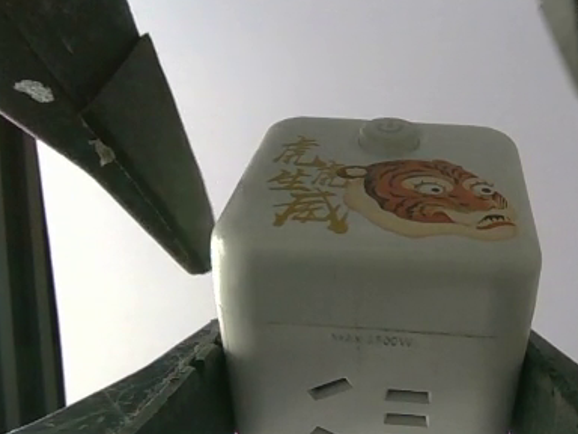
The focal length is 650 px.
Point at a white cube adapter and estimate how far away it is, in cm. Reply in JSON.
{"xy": [380, 255], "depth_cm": 10.5}
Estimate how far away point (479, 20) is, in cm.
67.1
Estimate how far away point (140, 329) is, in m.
0.728
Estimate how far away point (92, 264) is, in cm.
74.4
